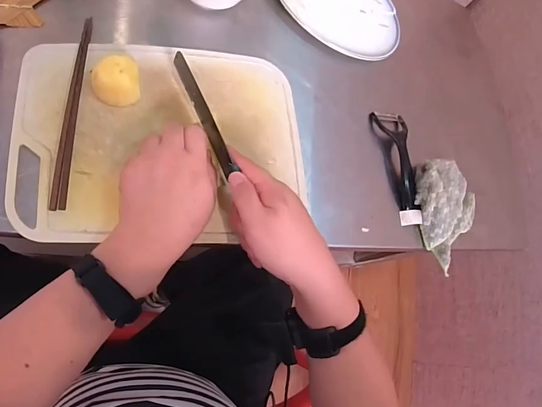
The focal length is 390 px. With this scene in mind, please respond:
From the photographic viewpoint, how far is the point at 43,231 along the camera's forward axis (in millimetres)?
334

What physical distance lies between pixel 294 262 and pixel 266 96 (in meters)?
0.24

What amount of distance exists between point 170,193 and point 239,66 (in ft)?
0.72

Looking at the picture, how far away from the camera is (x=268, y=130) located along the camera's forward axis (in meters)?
0.47

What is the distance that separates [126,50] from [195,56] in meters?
0.09

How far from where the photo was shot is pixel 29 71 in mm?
367

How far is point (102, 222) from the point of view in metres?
0.36

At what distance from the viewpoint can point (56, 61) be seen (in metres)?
0.38

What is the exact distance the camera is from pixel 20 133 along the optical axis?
34.8 centimetres

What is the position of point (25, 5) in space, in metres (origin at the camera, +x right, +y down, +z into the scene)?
(-0.295, -0.263, 0.380)

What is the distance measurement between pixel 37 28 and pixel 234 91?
262 millimetres

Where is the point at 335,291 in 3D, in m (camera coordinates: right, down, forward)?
(0.061, 0.078, 0.349)

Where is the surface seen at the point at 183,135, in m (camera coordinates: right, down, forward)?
(-0.085, -0.067, 0.376)

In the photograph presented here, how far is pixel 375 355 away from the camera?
371 millimetres

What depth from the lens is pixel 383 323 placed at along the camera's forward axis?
54.01 inches

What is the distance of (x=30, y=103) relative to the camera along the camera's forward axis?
1.174 ft
